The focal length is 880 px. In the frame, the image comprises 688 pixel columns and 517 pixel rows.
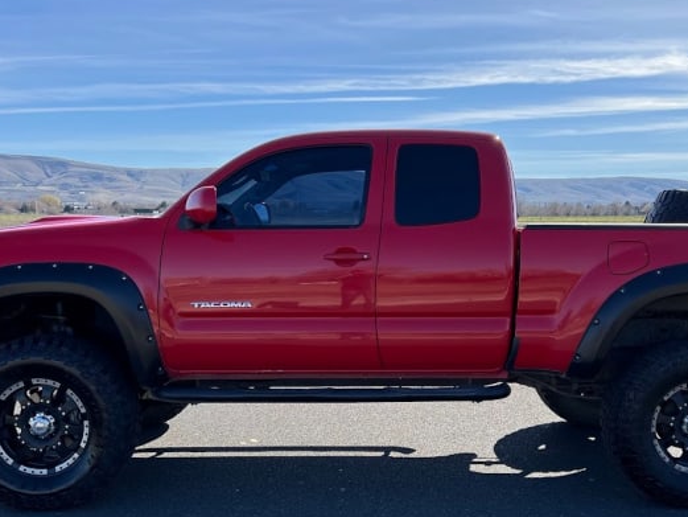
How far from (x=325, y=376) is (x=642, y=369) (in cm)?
183

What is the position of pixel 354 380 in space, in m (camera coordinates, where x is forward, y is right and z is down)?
(5.21, 0.06, 0.73)

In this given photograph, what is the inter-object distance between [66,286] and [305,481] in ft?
5.97

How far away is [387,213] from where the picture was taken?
505 centimetres

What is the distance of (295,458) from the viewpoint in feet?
19.1

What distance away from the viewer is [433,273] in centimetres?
495

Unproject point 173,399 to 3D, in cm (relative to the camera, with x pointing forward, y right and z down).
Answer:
(510, -99, 82)

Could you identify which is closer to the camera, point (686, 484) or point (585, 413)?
point (686, 484)

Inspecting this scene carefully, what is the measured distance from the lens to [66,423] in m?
5.11

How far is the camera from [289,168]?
5220 mm

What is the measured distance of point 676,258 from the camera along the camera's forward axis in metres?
4.80

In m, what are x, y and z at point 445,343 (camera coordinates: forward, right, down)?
(5.03, 0.59, 0.49)

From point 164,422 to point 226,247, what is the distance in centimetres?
226

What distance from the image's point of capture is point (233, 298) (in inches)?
197

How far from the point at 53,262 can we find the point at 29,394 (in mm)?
793

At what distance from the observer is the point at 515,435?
20.8ft

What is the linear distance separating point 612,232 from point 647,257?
0.79 feet

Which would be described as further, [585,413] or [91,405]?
[585,413]

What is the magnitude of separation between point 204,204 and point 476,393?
73.8 inches

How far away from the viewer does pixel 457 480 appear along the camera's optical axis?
5320 mm
